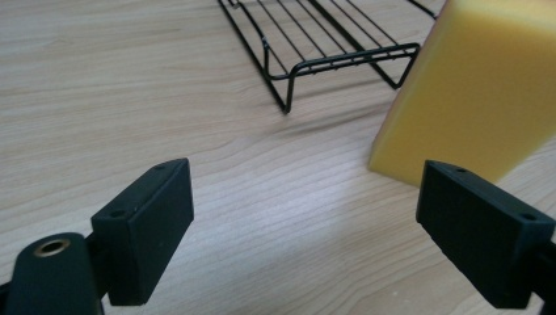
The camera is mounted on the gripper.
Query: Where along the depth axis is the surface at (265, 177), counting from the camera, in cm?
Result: I'd say 18.3 centimeters.
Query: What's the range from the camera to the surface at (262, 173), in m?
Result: I'd say 0.184 meters.
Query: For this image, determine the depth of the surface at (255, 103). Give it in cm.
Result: I'd say 22.3 centimeters.
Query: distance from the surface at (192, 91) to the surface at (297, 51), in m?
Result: ~0.105 meters
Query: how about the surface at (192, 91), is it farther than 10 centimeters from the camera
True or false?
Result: true
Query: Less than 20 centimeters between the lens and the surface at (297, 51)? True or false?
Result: false
